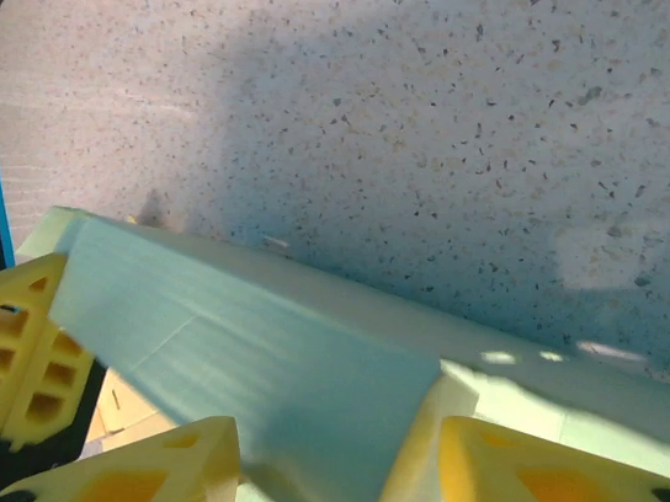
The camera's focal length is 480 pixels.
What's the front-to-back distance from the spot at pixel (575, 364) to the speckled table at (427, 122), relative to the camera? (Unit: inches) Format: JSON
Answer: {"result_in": 1.3}
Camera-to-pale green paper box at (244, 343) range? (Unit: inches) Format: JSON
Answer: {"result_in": 4.8}
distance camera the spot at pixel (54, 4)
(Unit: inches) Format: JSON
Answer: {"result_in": 17.1}
